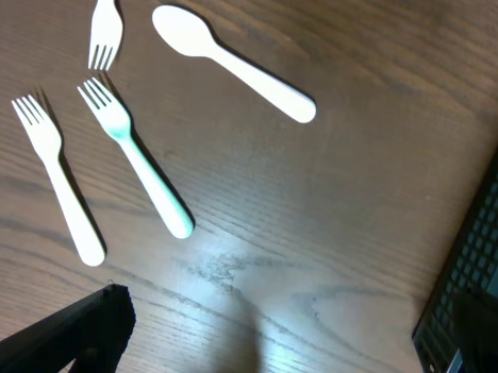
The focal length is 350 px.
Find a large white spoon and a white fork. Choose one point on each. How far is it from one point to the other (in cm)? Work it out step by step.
Large white spoon: pixel (183, 29), depth ≈ 29.8 cm
White fork: pixel (38, 124), depth ≈ 30.8 cm
Offset in the image plane ≈ 15.7 cm
Depth offset = 30.8 − 29.8 = 1.0 cm
Straight-line distance = √(offset in the image plane² + depth offset²) = √(15.7² + 1.0²) = 15.7 cm
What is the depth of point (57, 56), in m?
0.30
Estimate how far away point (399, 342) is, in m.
0.34
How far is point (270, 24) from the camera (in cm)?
30.2
